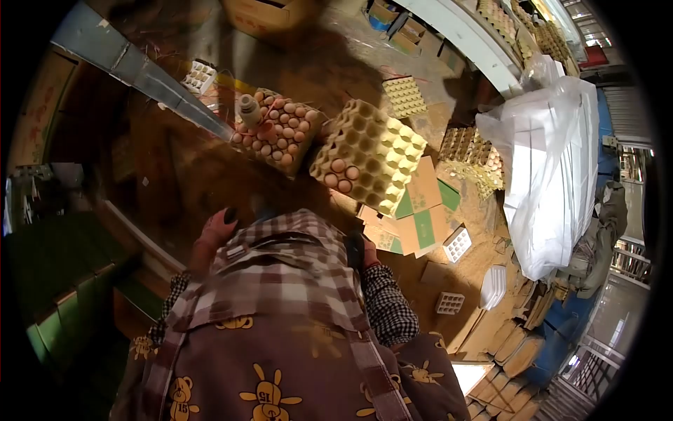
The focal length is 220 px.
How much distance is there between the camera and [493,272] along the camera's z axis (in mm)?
1620

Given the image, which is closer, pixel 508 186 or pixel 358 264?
pixel 358 264

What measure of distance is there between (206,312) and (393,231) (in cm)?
91.5

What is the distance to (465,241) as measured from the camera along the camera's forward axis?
148.2cm

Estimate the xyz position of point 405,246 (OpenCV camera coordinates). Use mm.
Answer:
(353, 171, 978)

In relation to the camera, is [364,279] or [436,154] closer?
[364,279]

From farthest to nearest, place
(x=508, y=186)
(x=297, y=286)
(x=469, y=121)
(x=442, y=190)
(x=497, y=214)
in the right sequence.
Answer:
(x=497, y=214) → (x=469, y=121) → (x=442, y=190) → (x=508, y=186) → (x=297, y=286)

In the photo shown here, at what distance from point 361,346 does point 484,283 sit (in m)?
2.124

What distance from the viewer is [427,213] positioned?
0.973 metres

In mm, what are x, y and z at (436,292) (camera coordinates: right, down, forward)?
(872, 681, 1549)

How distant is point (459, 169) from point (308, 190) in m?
1.052

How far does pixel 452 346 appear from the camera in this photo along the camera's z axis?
5.822ft

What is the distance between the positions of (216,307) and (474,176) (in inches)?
57.86

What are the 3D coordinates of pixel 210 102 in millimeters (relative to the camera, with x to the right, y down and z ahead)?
(-748, -664, 1044)

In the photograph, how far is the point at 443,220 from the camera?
1.012m

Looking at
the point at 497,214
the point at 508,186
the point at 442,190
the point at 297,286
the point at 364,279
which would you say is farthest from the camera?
the point at 497,214

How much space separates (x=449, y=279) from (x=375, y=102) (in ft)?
4.905

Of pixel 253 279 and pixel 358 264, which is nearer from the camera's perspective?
pixel 253 279

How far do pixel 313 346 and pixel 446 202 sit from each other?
4.636 feet

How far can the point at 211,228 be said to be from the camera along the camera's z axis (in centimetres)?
43.8

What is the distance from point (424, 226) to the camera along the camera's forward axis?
970 millimetres

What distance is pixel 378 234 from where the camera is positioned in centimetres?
110.6

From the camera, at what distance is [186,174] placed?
1.077m
